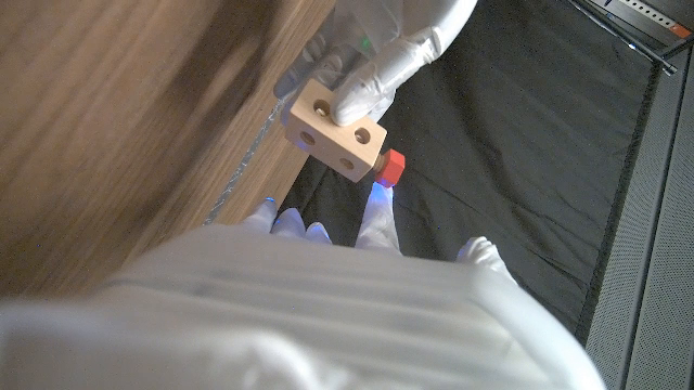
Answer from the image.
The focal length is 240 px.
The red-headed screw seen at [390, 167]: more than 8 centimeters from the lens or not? yes
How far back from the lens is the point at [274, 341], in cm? Somewhere near 5.4 centimeters.
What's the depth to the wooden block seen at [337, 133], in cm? I'd say 15.8 centimeters.
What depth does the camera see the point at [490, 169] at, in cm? Estimated at 67.1 centimeters.
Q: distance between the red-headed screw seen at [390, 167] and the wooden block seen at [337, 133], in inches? About 1.6 inches.
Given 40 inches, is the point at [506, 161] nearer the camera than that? yes
